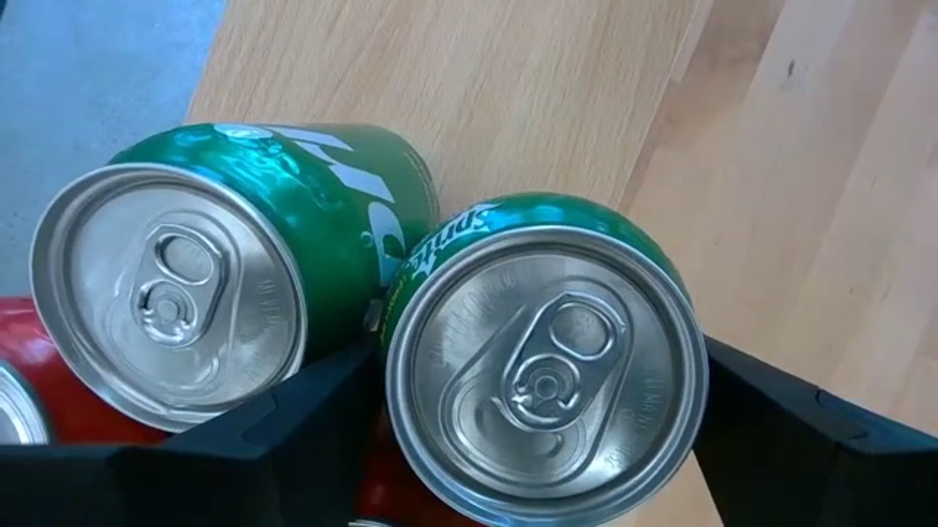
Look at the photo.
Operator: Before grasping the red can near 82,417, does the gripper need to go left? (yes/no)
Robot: yes
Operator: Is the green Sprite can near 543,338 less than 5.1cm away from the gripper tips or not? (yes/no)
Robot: yes
